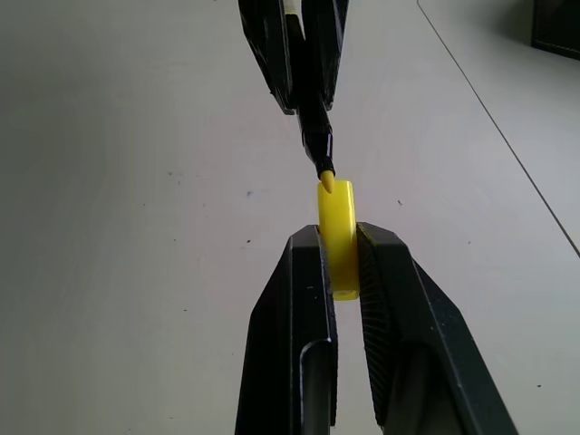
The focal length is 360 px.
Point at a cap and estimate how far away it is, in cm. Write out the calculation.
Pixel: (337, 238)
Endpoints: (335, 180), (342, 300)
Apparent size = √((342 - 335)² + (300 - 180)²) = 120 px
True size ≈ 3.2 cm
Depth = focal length · true size / apparent size = 360 · 3.2 / 120 = 9.6 cm
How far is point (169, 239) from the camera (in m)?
0.208
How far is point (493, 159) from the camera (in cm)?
27.0
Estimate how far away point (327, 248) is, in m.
0.092
